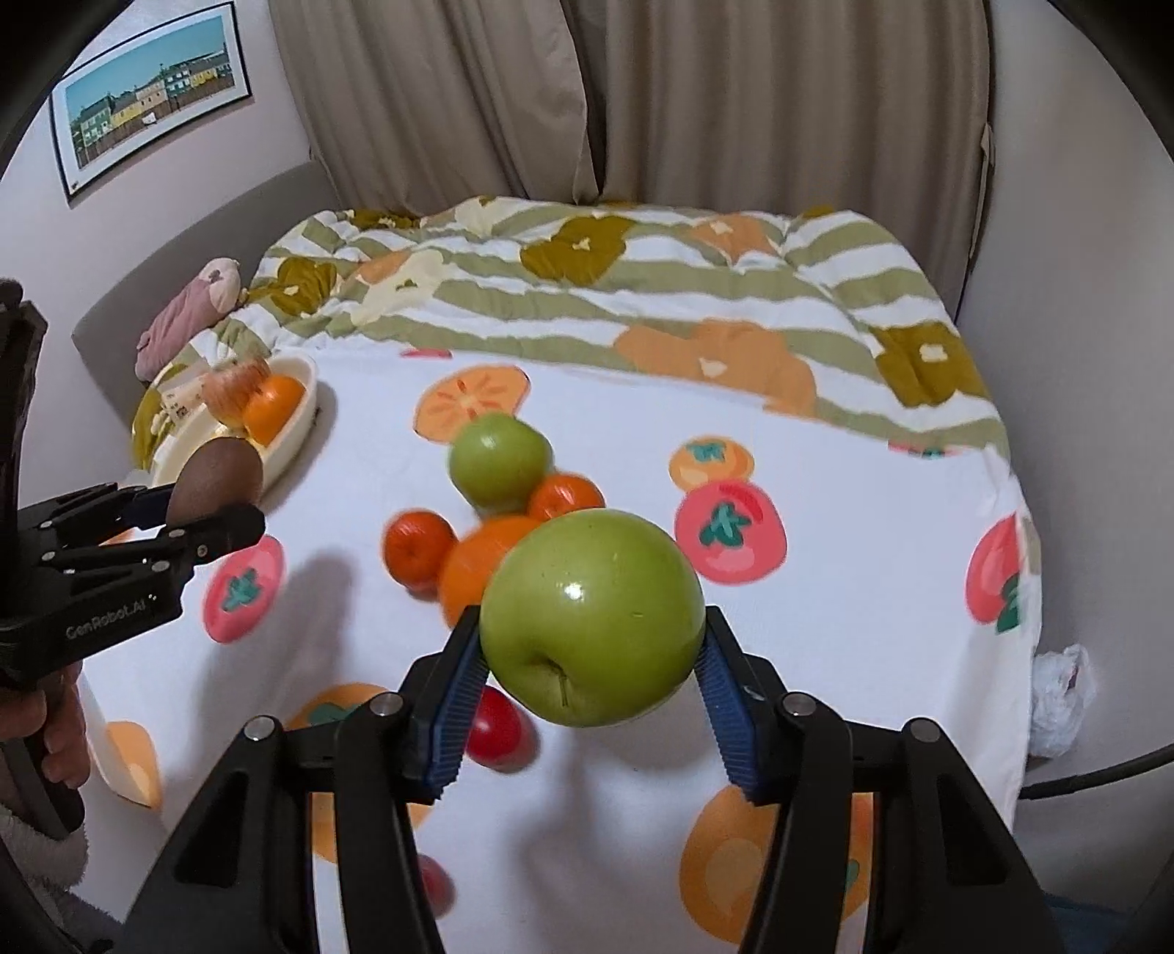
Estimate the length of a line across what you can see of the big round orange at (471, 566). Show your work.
Actual span ≈ 4.8 cm
Endpoints: (441, 607), (511, 515)
Span in the image = √((511 - 441)² + (607 - 515)²) = 116 px
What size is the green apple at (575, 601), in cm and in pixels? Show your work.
Actual span ≈ 4.8 cm
Endpoints: (518, 544), (668, 694)
Span in the image = √((668 - 518)² + (694 - 544)²) = 212 px
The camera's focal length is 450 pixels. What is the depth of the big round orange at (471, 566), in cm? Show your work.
Distance = focal length × actual span / span in the image = 450 × 4.8 / 116 = 18.6 cm
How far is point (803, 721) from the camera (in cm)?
6.7
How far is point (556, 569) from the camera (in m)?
0.093
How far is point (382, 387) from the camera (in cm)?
33.8
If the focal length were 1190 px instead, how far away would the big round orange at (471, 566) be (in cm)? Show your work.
Distance = focal length × actual span / span in the image = 1190 × 4.8 / 116 = 49.2 cm
